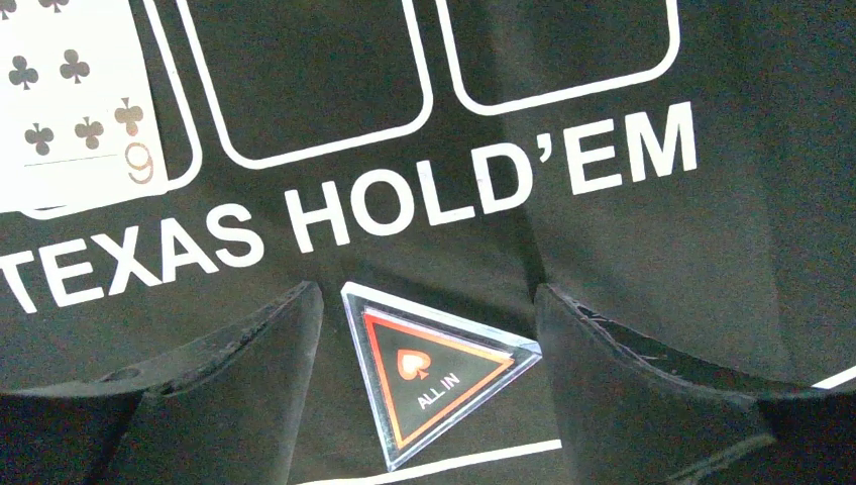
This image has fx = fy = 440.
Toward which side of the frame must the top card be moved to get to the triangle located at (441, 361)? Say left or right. right
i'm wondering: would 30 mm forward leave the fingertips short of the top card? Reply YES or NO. YES
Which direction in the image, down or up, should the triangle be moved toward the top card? up
